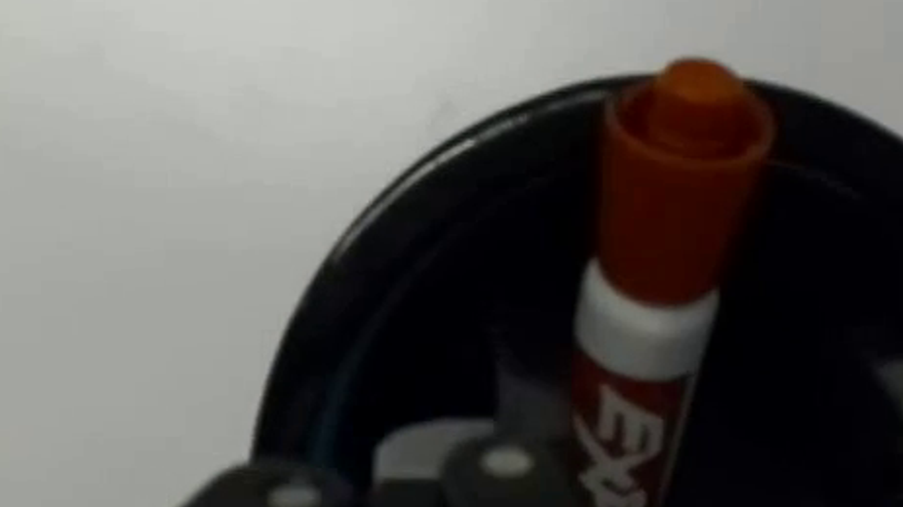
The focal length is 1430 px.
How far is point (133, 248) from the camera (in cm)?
26.4
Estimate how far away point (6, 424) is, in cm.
25.9
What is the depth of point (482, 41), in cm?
26.9
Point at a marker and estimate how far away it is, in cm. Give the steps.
Location: (689, 119)
Edges: (584, 275), (714, 315)
Apparent size = √((714 − 584)² + (315 − 275)²) = 136 px
Real size ≈ 1.6 cm
Distance = focal length × real size ÷ apparent size = 1430 × 1.6 ÷ 136 = 16.8 cm
